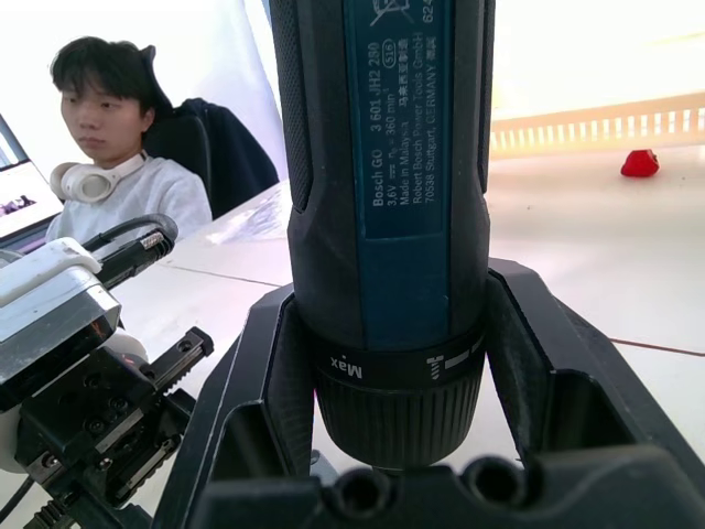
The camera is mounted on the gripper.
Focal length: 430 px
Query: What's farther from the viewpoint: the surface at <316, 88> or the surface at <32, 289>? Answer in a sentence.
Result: The surface at <32, 289>, it's more distant.
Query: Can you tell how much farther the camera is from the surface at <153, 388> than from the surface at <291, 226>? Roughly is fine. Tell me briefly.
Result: Looks like 8 cm.
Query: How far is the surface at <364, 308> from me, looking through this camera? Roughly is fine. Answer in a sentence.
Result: I'd estimate 7 cm.
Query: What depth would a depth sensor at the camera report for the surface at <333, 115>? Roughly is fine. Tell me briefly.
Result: Roughly 6 cm from the viewpoint.
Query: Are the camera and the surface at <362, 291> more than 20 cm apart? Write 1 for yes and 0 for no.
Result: 0
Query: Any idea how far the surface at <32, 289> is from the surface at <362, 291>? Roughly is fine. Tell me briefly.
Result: Estimated: 9 cm.
